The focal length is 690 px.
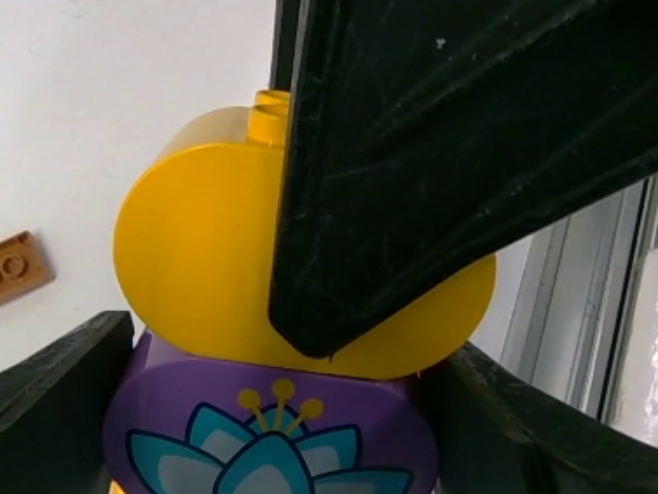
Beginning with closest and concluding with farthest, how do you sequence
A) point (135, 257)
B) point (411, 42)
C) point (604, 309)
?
point (411, 42) → point (135, 257) → point (604, 309)

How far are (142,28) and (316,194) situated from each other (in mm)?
398

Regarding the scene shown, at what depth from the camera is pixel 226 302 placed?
112 millimetres

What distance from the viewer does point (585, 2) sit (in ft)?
0.267

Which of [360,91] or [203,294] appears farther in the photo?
[203,294]

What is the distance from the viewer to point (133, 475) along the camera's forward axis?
12.4 cm

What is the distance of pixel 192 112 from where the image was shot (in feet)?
1.415

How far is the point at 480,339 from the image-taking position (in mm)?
393

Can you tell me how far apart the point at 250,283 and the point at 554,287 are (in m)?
0.332

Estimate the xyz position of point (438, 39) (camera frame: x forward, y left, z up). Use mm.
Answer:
(88, -14, 26)

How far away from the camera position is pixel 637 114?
0.304ft

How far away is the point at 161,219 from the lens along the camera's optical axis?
0.349 feet

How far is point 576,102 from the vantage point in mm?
94

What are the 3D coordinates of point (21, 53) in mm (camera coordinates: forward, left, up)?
(440, 201, 127)

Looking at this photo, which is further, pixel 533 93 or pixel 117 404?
pixel 117 404

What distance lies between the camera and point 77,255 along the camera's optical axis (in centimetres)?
39.6

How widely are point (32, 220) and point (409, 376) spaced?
1.111 feet

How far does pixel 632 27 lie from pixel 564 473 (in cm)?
5.7

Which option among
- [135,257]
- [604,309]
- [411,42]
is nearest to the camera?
[411,42]

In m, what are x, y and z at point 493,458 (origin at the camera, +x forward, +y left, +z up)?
(0.090, -0.022, -0.028)

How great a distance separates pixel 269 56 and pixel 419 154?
37.3 centimetres

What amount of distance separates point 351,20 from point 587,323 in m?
0.356

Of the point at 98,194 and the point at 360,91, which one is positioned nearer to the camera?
the point at 360,91
